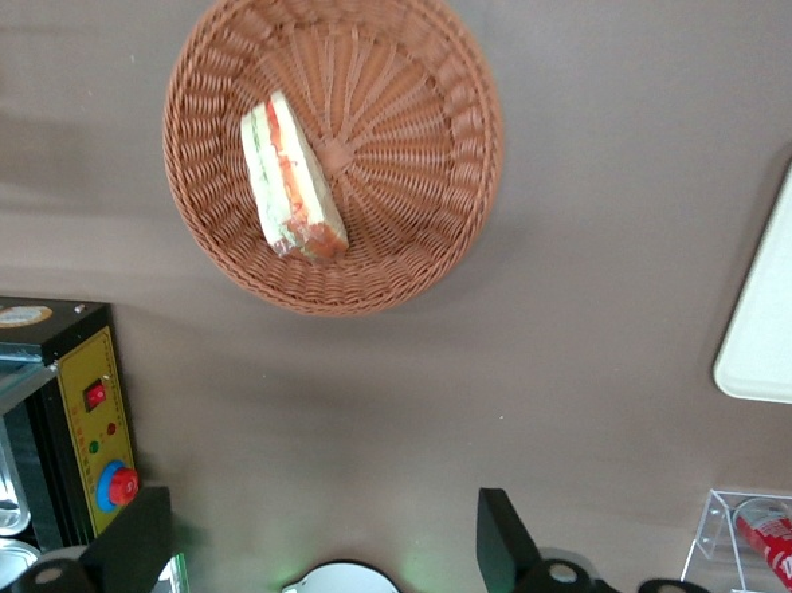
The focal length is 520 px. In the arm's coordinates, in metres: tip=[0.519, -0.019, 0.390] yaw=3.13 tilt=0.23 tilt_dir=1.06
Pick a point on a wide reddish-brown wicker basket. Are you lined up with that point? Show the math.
Wide reddish-brown wicker basket: pixel (404, 227)
Where the gripper would land: (394, 245)
Offset right in the image ≈ 0.010 m
Offset up in the image ≈ 0.017 m
Image right, in the arm's axes = (cos(yaw), sin(yaw)) = (cos(3.13), sin(3.13)) = (-1.000, 0.012)
Image up, in the arm's axes = (-sin(yaw), cos(yaw)) = (-0.012, -1.000)
Move = offset right * image right + offset up * image up = 0.010 * (-1.000, 0.012) + 0.017 * (-0.012, -1.000) = (-0.010, -0.017) m
Target = tip + move = (0.519, -0.019) + (-0.010, -0.017) = (0.509, -0.036) m
Distance to move = sqrt((-0.010)^2 + (-0.017)^2) = 0.01972 m
Lined up (within 0.02 m)? 0.01972 < 0.02, so yes
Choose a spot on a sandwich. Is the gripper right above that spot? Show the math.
Sandwich: pixel (290, 181)
Where the gripper would land: (394, 245)
Offset right in the image ≈ -0.078 m
Offset up in the image ≈ 0.068 m
Image right, in the arm's axes = (cos(yaw), sin(yaw)) = (cos(3.13), sin(3.13)) = (-1.000, 0.012)
Image up, in the arm's axes = (-sin(yaw), cos(yaw)) = (-0.012, -1.000)
Move = offset right * image right + offset up * image up = -0.078 * (-1.000, 0.012) + 0.068 * (-0.012, -1.000) = (0.077, -0.069) m
Target = tip + move = (0.519, -0.019) + (0.077, -0.069) = (0.596, -0.088) m
Distance to move = sqrt(0.077^2 + (-0.069)^2) = 0.103 m
Lined up (within 0.02 m)? 0.103 >= 0.02, so no
